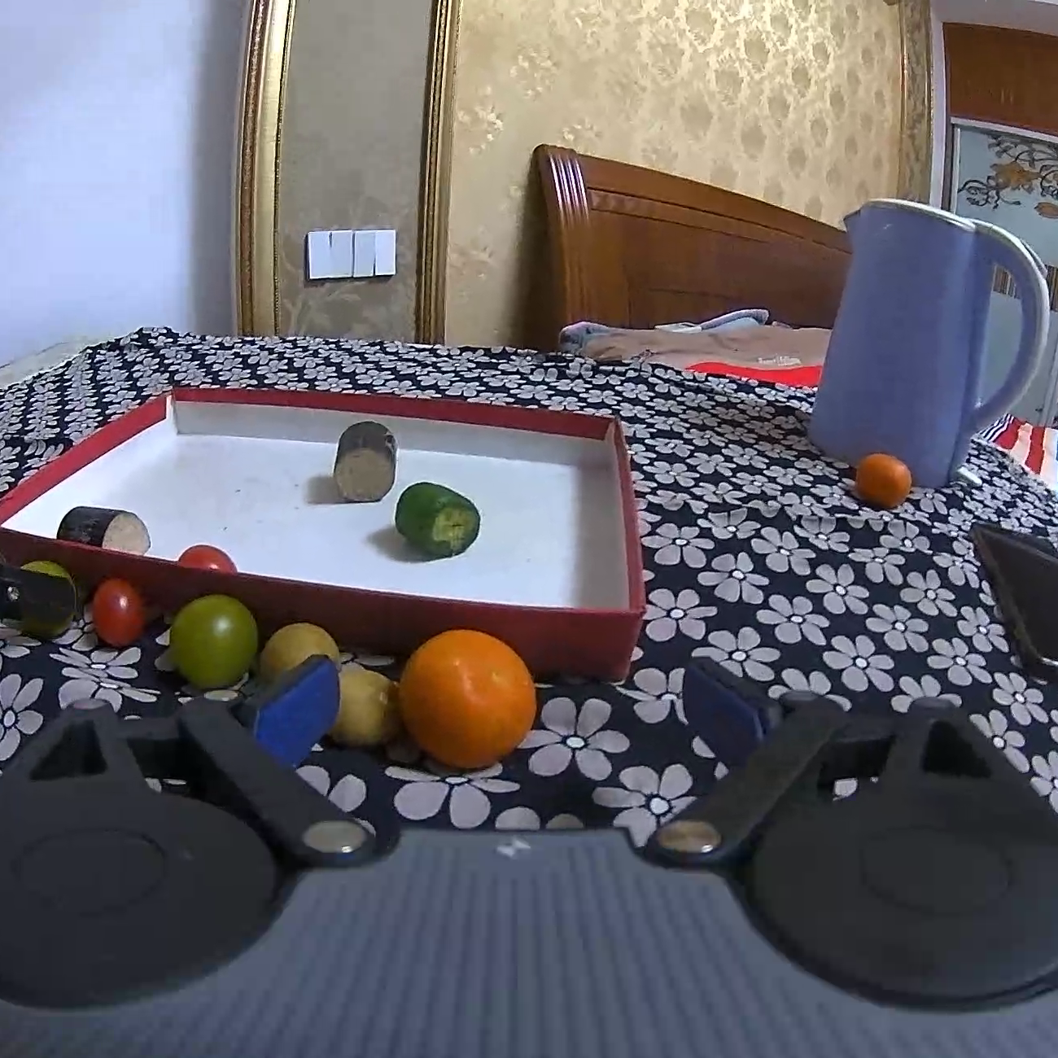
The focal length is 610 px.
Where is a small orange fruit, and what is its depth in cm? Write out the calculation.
Position in the image: (465, 684)
Edge pixels: (423, 644), (509, 751)
Apparent size = sqrt((509 - 423)**2 + (751 - 644)**2) = 137 px
Actual size ~ 4.2 cm
Depth = focal length * actual size / apparent size = 610 * 4.2 / 137 = 18.7 cm
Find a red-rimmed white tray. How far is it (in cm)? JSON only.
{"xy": [225, 468], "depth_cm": 35.4}
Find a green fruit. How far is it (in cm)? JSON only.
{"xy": [212, 633], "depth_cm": 19.1}
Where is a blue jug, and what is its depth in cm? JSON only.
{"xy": [903, 361], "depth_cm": 40.4}
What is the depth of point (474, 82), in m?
1.044
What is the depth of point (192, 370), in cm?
59.3
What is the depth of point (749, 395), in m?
0.613
